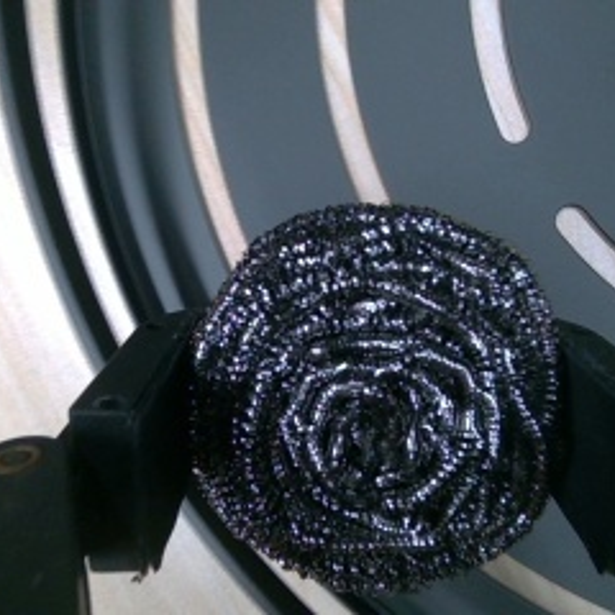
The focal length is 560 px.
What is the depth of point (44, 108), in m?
0.161
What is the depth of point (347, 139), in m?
0.150
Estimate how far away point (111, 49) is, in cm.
15.5
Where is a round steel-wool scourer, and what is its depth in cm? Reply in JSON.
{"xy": [375, 411], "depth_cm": 6.3}
